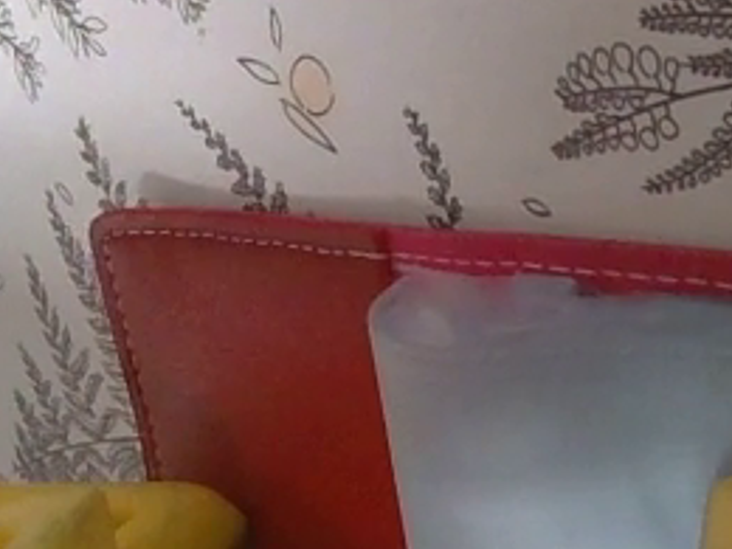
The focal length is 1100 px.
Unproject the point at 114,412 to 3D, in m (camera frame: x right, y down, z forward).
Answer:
(-0.042, 0.022, 0.190)

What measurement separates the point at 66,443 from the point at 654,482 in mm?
133

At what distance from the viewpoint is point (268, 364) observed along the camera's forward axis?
0.14 m

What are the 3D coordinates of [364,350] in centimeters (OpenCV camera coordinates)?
(0.0, 0.8, 12.8)

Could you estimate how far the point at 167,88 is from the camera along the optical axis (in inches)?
5.88

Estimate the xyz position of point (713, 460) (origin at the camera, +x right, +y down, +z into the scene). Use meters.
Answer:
(0.030, 0.016, 0.098)

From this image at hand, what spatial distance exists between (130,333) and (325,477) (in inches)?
1.61

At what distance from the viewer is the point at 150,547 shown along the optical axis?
146mm

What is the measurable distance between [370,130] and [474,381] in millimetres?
31

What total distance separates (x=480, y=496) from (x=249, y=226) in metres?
0.04

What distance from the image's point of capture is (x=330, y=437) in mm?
137

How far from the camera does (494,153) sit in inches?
4.35

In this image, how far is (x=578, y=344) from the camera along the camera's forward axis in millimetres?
102

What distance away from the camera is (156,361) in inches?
6.38

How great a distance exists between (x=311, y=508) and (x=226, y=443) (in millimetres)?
16

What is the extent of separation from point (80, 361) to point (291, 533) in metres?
0.06

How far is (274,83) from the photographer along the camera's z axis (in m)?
0.13

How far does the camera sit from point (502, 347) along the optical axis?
0.11 metres
